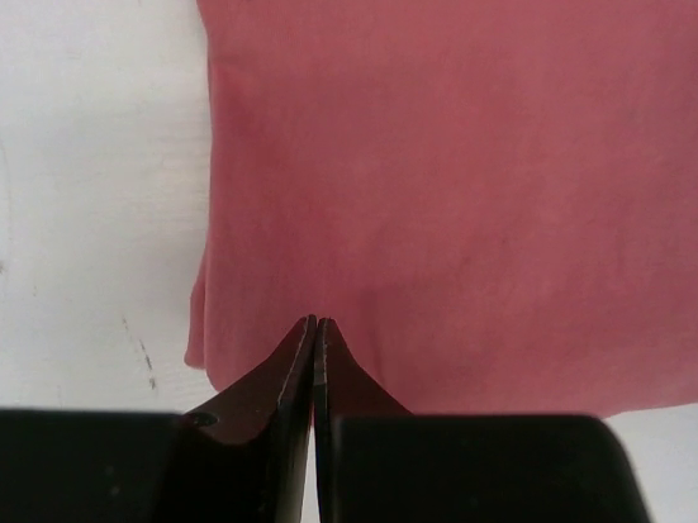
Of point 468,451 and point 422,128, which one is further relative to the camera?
point 422,128

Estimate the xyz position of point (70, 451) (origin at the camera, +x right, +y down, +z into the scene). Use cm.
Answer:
(-1.9, 1.3, 3.2)

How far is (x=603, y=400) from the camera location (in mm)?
200

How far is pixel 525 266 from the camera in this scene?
0.637ft

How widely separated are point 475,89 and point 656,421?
0.20m

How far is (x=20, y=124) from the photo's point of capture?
181 millimetres

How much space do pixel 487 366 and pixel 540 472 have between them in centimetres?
16.7

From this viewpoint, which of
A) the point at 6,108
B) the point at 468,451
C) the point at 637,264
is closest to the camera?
the point at 468,451

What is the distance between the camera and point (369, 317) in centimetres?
18.7

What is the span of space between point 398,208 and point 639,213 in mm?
98

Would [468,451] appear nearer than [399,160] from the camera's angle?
Yes

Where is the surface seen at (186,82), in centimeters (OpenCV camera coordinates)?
(-6.2, -6.8, 18.8)

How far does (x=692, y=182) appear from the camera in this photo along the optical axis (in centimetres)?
19.9

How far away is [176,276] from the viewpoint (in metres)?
0.20

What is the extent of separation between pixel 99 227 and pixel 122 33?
73 millimetres

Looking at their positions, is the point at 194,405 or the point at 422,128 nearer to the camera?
the point at 422,128

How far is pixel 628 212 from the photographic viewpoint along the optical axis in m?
0.20

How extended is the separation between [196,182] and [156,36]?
55mm

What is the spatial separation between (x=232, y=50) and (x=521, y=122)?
109 mm

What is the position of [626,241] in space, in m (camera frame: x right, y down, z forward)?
(0.110, -0.008, 0.199)

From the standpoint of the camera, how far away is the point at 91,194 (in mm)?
189

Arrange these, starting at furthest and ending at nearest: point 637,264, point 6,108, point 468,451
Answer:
point 637,264, point 6,108, point 468,451

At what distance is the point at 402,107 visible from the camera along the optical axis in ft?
0.60
